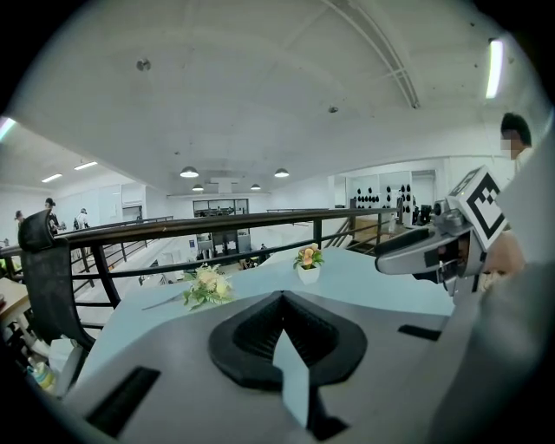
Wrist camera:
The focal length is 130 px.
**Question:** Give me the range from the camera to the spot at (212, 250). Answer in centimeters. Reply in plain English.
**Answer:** In camera coordinates, the spot at (212, 250) has a depth of 635.4 cm.

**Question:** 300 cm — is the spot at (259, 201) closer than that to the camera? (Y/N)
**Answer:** N

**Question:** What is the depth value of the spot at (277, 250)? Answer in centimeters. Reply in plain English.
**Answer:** The estimated depth of the spot at (277, 250) from the camera is 83.3 cm.

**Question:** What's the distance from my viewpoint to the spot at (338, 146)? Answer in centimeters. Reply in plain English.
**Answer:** In this image, the depth of the spot at (338, 146) is roughly 332.5 cm.

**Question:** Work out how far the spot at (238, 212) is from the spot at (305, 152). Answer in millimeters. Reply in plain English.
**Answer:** The spot at (305, 152) lies at a distance from the spot at (238, 212) of about 4051 mm.

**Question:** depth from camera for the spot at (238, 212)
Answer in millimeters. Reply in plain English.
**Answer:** From the viewpoint of this photo, the spot at (238, 212) is 6244 mm away.

